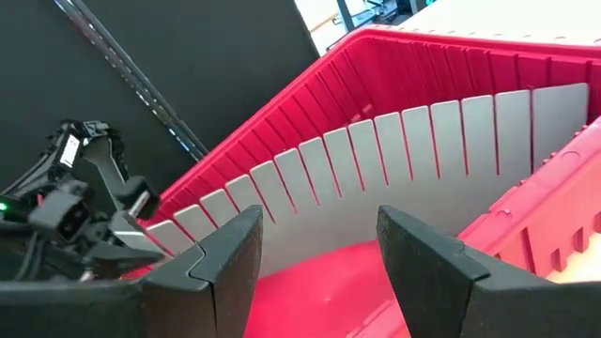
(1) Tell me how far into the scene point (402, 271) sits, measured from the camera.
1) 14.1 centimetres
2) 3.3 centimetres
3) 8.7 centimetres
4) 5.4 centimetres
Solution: 3)
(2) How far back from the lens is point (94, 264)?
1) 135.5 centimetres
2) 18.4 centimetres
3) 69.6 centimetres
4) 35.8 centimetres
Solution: 4)
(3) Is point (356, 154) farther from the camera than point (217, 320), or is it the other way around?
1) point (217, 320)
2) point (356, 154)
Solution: 2)
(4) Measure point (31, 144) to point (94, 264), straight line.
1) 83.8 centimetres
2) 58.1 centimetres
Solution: 2)
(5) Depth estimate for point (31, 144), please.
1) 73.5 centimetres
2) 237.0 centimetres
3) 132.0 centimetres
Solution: 1)
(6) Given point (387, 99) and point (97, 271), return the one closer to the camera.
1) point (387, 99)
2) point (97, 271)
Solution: 2)
